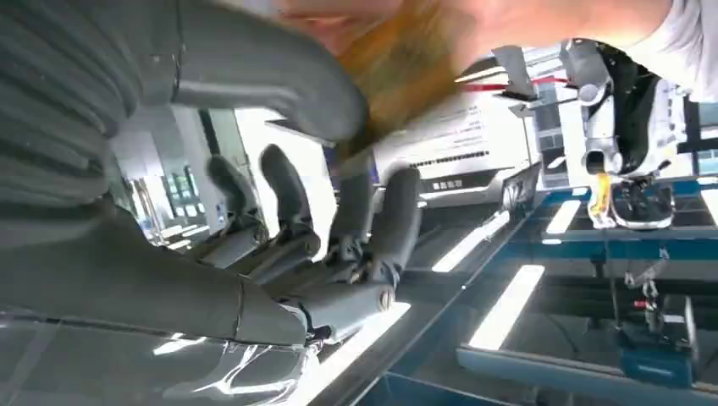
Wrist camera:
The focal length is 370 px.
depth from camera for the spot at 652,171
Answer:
The depth is 154.8 cm.
